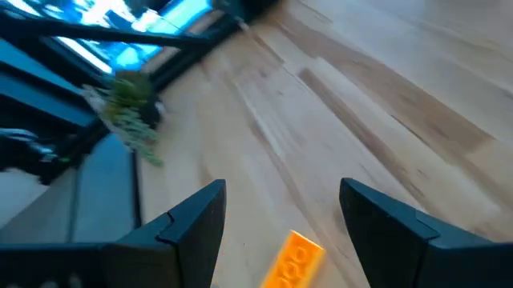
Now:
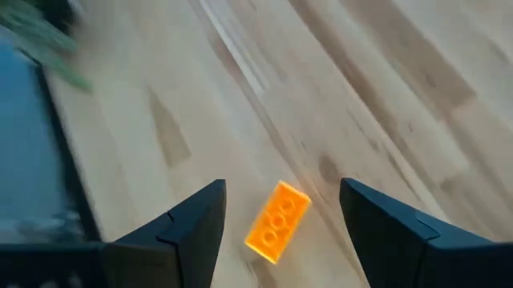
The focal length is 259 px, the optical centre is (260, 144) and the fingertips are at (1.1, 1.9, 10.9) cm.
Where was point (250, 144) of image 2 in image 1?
[271, 199]
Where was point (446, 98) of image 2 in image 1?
[459, 145]
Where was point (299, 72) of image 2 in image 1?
[316, 138]
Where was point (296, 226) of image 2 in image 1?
[309, 274]
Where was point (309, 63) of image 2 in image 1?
[325, 129]
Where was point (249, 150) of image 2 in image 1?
[270, 204]
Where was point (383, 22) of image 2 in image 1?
[388, 89]
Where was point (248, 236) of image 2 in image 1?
[263, 284]
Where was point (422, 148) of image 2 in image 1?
[439, 194]
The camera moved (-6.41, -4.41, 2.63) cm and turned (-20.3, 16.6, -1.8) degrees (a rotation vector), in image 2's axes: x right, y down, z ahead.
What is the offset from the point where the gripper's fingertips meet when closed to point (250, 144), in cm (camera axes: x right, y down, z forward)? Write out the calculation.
Match in image 1: (271, 199)
Lens distortion: small
Corrected for the turn = (271, 199) rotated by (20.3, -16.6, 1.8) degrees = (194, 105)
Shift in x = 194 − 250 = -56 px
Pixels from centre = 194 − 260 = -66 px
Depth = (focal length × move right − pixels from centre × move ahead) / shift = (259 × (-6.41) − (-66) × 2.63) / (-56) = (-1660.19 − (-173.58)) / (-56) = -1486.61 / (-56) = 26.5 cm
Right of the camera = (x − centre x) × depth / focal length = (250 − 260) × 26.5 / 259 = -1.0 cm
Down from the camera = (y − centre y) × depth / focal length = (144 − 144) × 26.5 / 259 = 0.0 cm
Offset = (right, down, depth) − fingertips = (-1.0, 0.0, 26.5) − (1.1, 1.9, 10.9) = (-2.1, -1.9, 15.6) cm
Would the fingertips close on that exact spot? no
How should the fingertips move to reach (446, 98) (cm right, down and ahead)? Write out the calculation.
Match in image 1: (459, 145)
Lens distortion: small
Corrected for the turn = (459, 145) rotated by (20.3, -16.6, 1.8) degrees = (367, 61)
Shift in x = 367 − 446 = -79 px
Pixels from centre = 367 − 260 = 107 px
Depth = (focal length × move right − pixels from centre × move ahead) / shift = (259 × (-6.41) − 107 × 2.63) / (-79) = (-1660.19 − 281.41) / (-79) = -1941.6 / (-79) = 24.6 cm
Right of the camera = (x − centre x) × depth / focal length = (446 − 260) × 24.6 / 259 = 17.7 cm
Down from the camera = (y − centre y) × depth / focal length = (98 − 144) × 24.6 / 259 = -4.4 cm
Offset = (right, down, depth) − fingertips = (17.7, -4.4, 24.6) − (1.1, 1.9, 10.9) = (16.6, -6.3, 13.7) cm
Would the fingertips close on that exact spot? no
